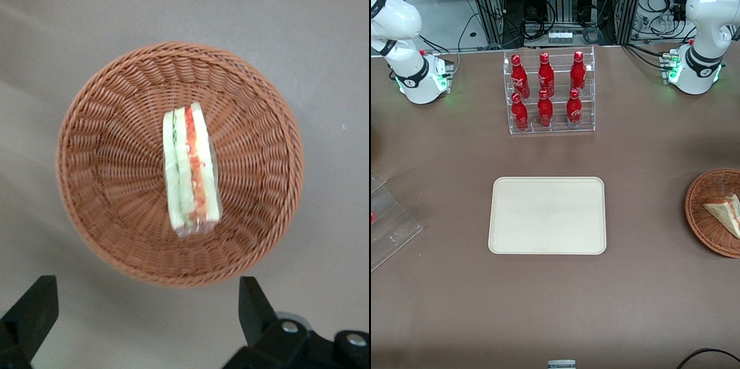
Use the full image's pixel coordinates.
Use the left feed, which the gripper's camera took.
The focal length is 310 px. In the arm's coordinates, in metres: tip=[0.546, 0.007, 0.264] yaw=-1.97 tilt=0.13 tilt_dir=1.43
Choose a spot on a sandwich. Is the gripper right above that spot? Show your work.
Sandwich: at (191, 168)
Going straight down, the gripper lands at: (178, 206)
Error right in the image ≈ 0.011 m
Error up in the image ≈ 0.034 m
Image right, in the arm's axes = (cos(yaw), sin(yaw)) = (cos(-1.97), sin(-1.97)) = (-0.389, -0.921)
Image up, in the arm's axes = (-sin(yaw), cos(yaw)) = (0.921, -0.389)
Move = error right × image right + error up × image up = 0.011 × (-0.389, -0.921) + 0.034 × (0.921, -0.389) = (0.027, -0.023) m
Target = tip + move = (0.546, 0.007) + (0.027, -0.023) = (0.573, -0.016) m
Length of the move = √(0.027² + (-0.023)²) = 0.035 m
Lined up (within 0.02 m)? 0.035 ≥ 0.02, so no
